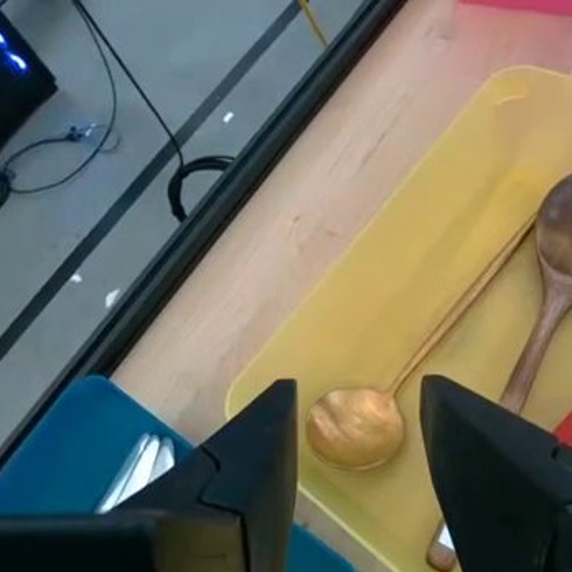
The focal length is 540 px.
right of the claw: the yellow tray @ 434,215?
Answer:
yes
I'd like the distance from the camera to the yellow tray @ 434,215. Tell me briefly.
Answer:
From the viewpoint of this photo, the yellow tray @ 434,215 is 0.321 metres away.
